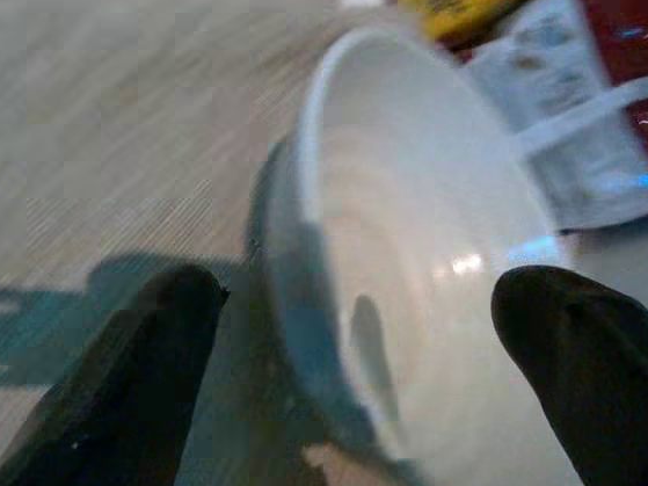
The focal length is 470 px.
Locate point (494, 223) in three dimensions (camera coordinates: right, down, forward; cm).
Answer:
(7.6, -0.9, 21.0)

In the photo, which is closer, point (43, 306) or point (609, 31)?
point (43, 306)

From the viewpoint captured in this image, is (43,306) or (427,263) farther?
(427,263)

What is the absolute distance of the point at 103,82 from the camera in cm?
13.6

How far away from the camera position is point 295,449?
14.2 centimetres

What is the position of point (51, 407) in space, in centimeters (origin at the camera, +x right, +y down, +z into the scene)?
(-3.5, 2.1, 6.1)

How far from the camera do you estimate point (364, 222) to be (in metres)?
0.18

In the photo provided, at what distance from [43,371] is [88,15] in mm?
101

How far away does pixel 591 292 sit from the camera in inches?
3.21

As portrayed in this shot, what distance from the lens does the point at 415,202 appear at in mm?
201

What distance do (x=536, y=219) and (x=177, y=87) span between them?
158mm

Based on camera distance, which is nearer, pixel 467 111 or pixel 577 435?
pixel 577 435

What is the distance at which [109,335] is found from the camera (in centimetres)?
7.1

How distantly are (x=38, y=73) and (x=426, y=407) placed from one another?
0.538ft

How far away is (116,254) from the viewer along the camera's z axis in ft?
0.41

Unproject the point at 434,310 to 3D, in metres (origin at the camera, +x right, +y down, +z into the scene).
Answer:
(0.047, 0.029, 0.199)

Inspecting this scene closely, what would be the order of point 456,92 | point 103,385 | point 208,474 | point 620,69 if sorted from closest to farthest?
point 103,385 < point 208,474 < point 456,92 < point 620,69

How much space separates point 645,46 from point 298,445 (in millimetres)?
275

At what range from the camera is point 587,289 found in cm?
8.4

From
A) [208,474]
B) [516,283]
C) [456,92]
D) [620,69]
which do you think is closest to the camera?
[516,283]

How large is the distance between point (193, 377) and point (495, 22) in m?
0.30

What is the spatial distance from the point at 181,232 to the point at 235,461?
67mm

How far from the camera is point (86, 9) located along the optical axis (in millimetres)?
138
